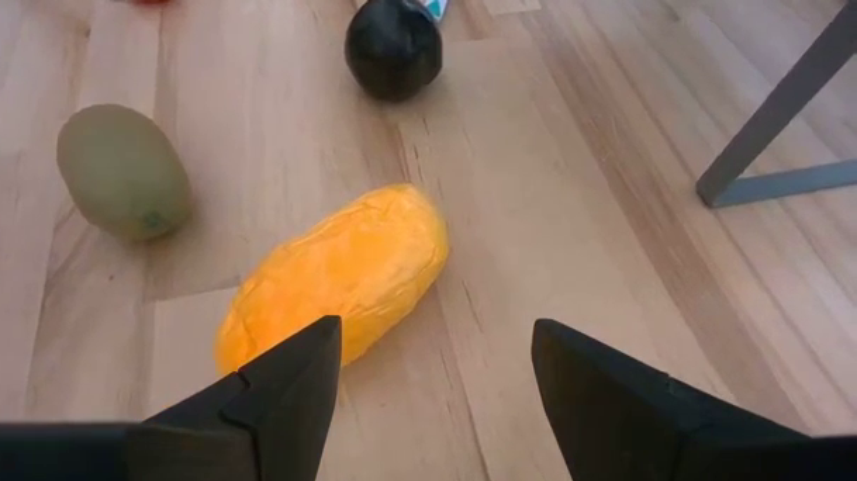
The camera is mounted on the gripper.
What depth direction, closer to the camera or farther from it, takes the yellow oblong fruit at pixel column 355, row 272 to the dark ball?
Farther
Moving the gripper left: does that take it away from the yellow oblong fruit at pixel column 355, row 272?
No
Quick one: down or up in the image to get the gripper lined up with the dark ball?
Up
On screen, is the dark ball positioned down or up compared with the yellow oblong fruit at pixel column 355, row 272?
Up
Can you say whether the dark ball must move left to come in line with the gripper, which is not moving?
No
